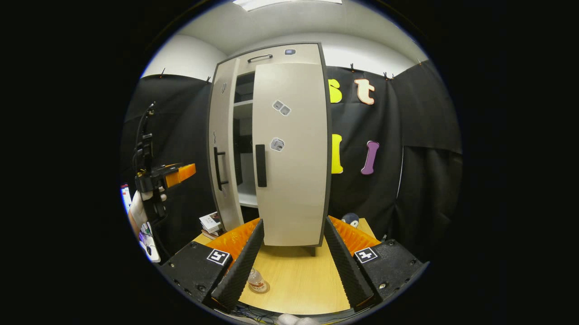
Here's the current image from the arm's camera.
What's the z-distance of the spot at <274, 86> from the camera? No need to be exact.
37 cm.
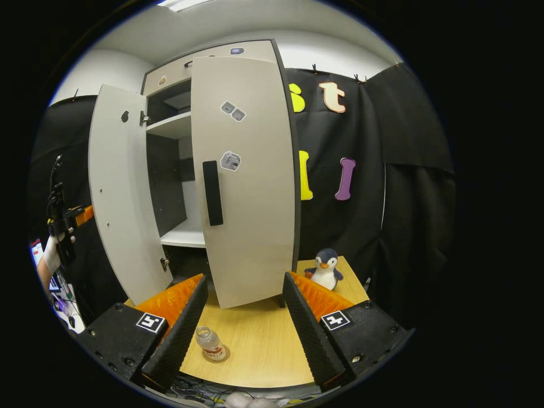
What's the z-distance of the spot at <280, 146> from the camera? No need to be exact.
41 cm.
